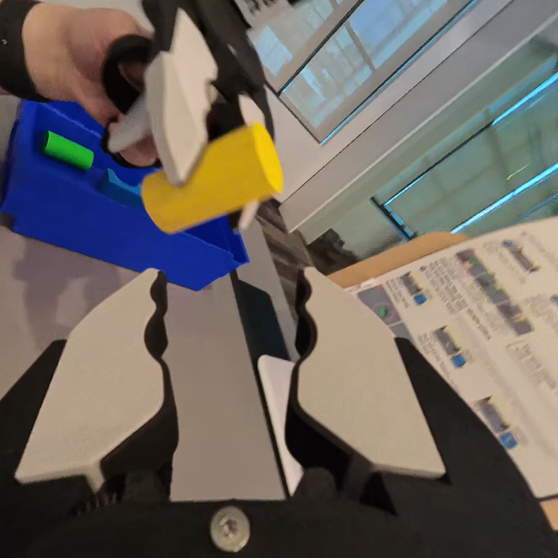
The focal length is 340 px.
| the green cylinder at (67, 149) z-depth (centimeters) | 43 |
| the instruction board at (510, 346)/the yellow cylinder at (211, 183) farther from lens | instruction board |
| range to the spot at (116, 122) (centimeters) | 23 |
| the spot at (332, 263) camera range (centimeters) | 435 |
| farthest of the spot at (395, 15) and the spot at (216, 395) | spot at (395, 15) |
